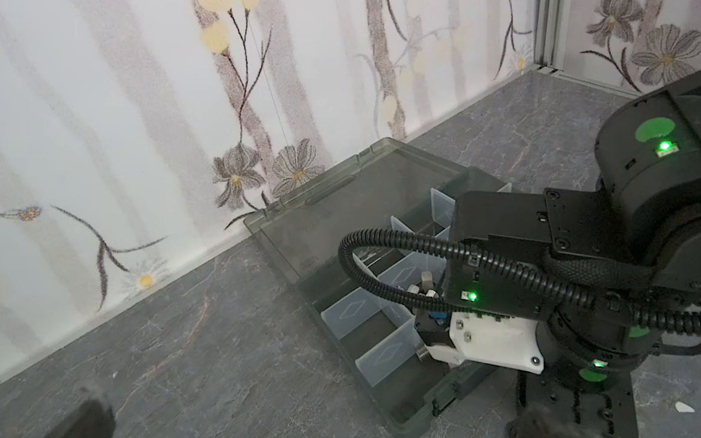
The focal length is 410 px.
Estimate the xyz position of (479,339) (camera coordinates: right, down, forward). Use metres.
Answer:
(0.093, 0.082, 0.321)

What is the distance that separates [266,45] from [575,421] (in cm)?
50.6

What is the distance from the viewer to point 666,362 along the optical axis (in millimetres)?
416

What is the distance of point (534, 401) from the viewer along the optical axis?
306mm

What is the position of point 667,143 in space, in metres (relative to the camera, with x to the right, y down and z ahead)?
(0.134, -0.031, 0.187)

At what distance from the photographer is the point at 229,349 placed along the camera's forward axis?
1.580ft

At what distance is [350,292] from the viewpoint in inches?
18.36

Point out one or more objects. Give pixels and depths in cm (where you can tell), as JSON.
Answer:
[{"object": "clear dividers", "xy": [350, 315]}, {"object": "case", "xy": [411, 412], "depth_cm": 40.7}]

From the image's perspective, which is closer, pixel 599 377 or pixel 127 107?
pixel 599 377

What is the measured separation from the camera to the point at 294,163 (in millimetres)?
663

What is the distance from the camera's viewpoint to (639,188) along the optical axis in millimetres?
188

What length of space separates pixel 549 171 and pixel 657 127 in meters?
0.444

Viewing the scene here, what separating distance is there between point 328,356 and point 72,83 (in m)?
0.414

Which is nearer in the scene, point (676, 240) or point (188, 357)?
point (676, 240)

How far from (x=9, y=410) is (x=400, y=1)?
0.755 m

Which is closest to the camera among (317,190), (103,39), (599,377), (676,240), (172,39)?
(676,240)

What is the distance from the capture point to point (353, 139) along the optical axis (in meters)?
0.709

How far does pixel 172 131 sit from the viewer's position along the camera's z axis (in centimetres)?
52.4
